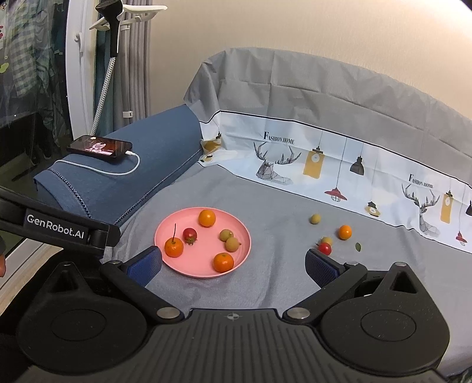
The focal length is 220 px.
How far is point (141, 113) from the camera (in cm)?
106.8
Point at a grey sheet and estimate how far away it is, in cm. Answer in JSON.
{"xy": [273, 278], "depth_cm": 40.8}
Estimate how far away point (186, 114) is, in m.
0.74
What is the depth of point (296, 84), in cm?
69.7
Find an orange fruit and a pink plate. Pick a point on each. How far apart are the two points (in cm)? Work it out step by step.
Orange fruit: pixel (223, 262), depth ≈ 39.4 cm
Pink plate: pixel (195, 262), depth ≈ 41.9 cm
Offset in the image plane ≈ 5.7 cm
Depth offset = 41.9 − 39.4 = 2.5 cm
Total distance = √(offset in the image plane² + depth offset²) = √(5.7² + 2.5²) = 6.2 cm
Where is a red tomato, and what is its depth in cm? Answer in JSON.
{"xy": [327, 246], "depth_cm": 46.4}
